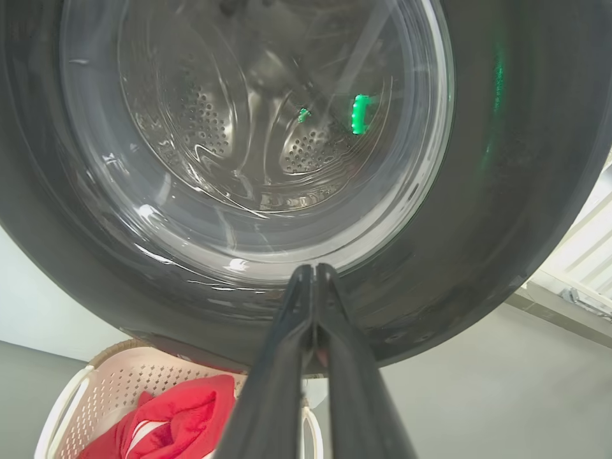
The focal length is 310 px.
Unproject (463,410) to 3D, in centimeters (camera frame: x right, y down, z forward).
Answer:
(48.1, 55.4, 89.5)

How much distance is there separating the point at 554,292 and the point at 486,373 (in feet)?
3.317

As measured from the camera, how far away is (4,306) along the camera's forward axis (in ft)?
1.277

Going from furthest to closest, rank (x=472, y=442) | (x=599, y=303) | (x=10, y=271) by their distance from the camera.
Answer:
1. (x=599, y=303)
2. (x=472, y=442)
3. (x=10, y=271)

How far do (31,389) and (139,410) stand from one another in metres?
0.161

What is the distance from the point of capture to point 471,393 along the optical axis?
0.976m

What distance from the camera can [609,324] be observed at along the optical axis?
1.742m

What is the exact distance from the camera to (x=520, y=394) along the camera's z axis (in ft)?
3.631

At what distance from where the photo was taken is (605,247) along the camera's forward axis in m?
1.593

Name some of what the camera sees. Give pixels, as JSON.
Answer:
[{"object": "steel drum", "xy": [262, 120]}]

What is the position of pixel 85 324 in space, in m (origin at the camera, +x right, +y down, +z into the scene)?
(-0.304, 0.132, 0.421)

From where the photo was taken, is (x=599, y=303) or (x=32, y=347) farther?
(x=599, y=303)

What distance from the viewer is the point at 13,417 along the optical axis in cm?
37.8

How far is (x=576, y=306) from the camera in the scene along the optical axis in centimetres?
171.3

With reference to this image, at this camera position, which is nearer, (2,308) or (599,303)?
(2,308)

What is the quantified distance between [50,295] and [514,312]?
74.58 inches

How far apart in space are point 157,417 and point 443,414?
78.8 centimetres

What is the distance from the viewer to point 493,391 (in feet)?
3.436
